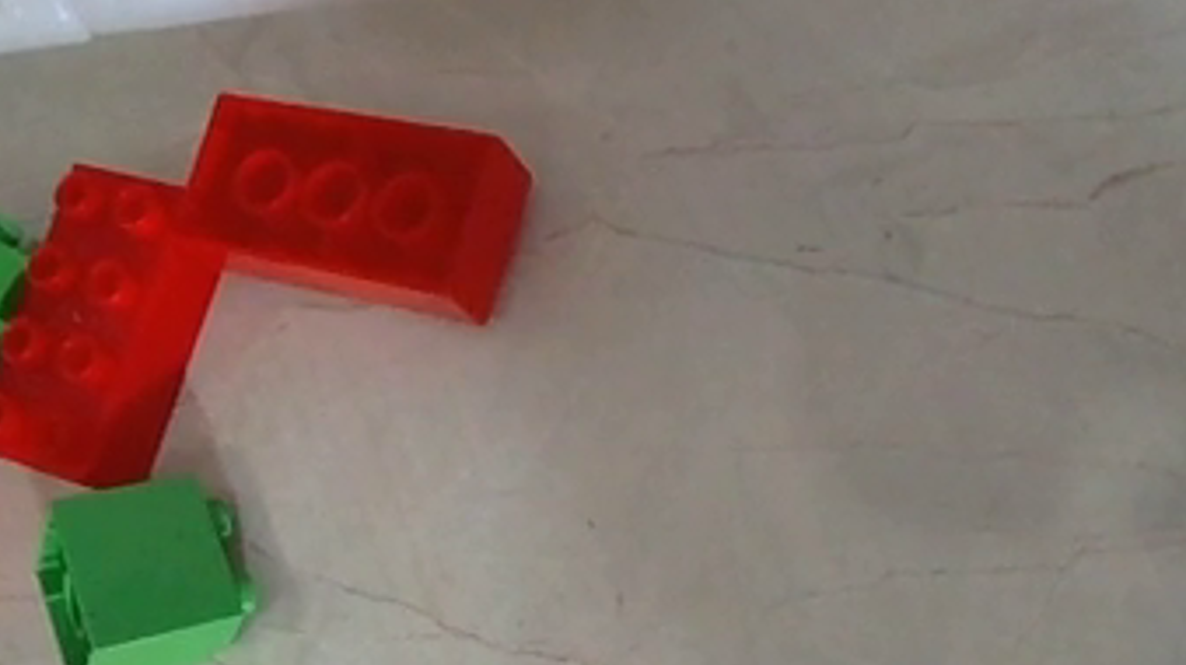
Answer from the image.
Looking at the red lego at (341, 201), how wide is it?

3.4 centimetres

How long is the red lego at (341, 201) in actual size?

6.7 centimetres

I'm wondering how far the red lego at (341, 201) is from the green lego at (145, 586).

8.2 centimetres

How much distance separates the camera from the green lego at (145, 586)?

25.5 centimetres

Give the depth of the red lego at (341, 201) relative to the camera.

26.4 centimetres

